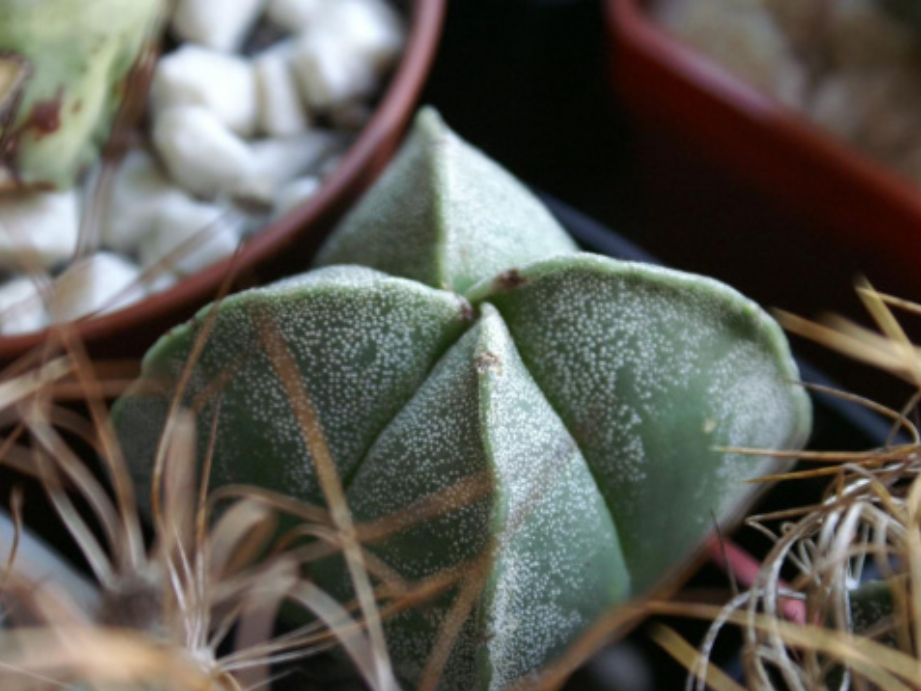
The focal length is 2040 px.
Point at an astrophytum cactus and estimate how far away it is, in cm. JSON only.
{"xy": [485, 408], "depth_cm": 14.8}
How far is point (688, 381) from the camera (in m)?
0.157
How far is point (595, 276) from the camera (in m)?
0.153
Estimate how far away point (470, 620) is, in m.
0.153
